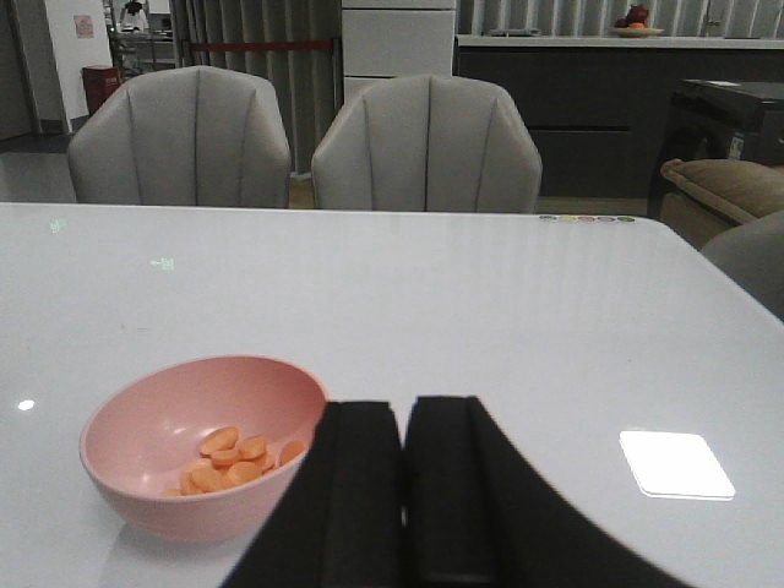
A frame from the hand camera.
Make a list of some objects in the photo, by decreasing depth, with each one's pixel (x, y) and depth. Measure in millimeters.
- fruit plate: [626, 32]; 2673 mm
- brown cushion: [680, 212]; 1444 mm
- gray chair: [196, 135]; 1302 mm
- brown cushion: [741, 191]; 1270 mm
- gray chair: [433, 143]; 1262 mm
- gray chair: [751, 254]; 697 mm
- orange carrot slice: [226, 437]; 397 mm
- orange carrot slice: [254, 447]; 387 mm
- orange carrot slice: [292, 450]; 383 mm
- orange carrot slice: [266, 462]; 380 mm
- orange carrot slice: [222, 458]; 376 mm
- pink bowl: [135, 446]; 369 mm
- orange carrot slice: [243, 472]; 366 mm
- orange carrot slice: [207, 479]; 355 mm
- orange carrot slice: [188, 486]; 353 mm

